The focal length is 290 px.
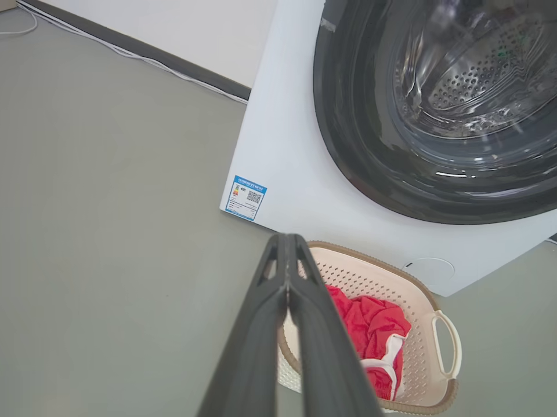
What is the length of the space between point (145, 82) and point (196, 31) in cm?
24.2

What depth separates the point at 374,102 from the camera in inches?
16.08

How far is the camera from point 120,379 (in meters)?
0.42

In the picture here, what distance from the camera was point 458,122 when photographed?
0.43 metres

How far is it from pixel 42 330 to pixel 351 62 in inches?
23.38

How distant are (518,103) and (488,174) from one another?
0.370 ft

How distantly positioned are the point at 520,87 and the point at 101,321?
2.394ft

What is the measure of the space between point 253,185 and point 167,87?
59.6cm

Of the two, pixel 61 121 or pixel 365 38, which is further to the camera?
pixel 61 121

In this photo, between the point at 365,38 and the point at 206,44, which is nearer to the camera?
the point at 365,38

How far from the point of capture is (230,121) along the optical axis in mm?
907

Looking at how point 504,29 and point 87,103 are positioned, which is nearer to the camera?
point 504,29

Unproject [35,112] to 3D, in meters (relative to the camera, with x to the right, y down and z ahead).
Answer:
(-0.602, -0.239, 0.693)

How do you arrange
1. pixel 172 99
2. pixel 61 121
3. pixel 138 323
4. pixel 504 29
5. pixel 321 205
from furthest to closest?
pixel 172 99 > pixel 61 121 > pixel 321 205 > pixel 138 323 > pixel 504 29

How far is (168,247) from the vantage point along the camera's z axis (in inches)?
22.67

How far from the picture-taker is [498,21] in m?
0.33

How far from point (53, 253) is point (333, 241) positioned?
536 millimetres

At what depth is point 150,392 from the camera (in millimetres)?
422

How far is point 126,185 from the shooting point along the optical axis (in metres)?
0.64

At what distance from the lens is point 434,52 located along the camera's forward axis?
37.4cm

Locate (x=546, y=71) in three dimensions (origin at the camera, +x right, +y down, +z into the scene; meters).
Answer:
(0.368, -0.189, 0.352)

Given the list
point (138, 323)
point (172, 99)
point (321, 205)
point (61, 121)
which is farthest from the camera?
point (172, 99)

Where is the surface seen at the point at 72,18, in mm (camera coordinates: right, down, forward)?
(-727, -671, 966)
